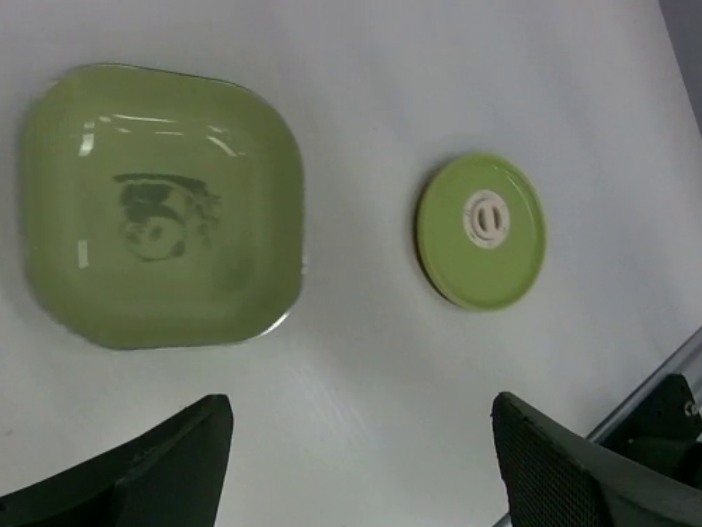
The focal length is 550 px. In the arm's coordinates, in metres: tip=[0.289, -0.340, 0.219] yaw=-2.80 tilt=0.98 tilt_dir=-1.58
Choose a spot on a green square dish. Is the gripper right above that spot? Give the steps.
Green square dish: pixel (157, 231)
Where the gripper would land: (209, 377)
Offset right in the image ~ -0.031 m
Offset up in the image ~ 0.084 m
Image right, in the arm's axes = (cos(yaw), sin(yaw)) = (cos(-2.80), sin(-2.80)) = (-0.942, -0.335)
Image up, in the arm's axes = (-sin(yaw), cos(yaw)) = (0.335, -0.942)
Move = offset right * image right + offset up * image up = -0.031 * (-0.942, -0.335) + 0.084 * (0.335, -0.942) = (0.057, -0.069) m
Target = tip + move = (0.289, -0.340) + (0.057, -0.069) = (0.346, -0.409) m
Length of the move = sqrt(0.057**2 + (-0.069)**2) = 0.089 m
Lined up (within 0.02 m)? 0.089 >= 0.02, so no
